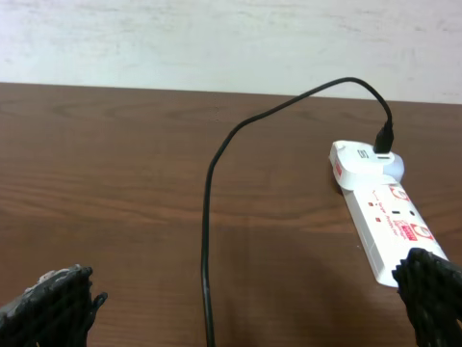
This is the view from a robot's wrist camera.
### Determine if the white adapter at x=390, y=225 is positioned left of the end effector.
No

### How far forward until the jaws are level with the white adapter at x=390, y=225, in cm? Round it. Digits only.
17

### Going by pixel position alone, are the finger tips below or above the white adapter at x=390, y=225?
Below

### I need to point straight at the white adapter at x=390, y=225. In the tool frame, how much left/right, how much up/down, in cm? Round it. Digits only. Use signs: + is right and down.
(14, 9)

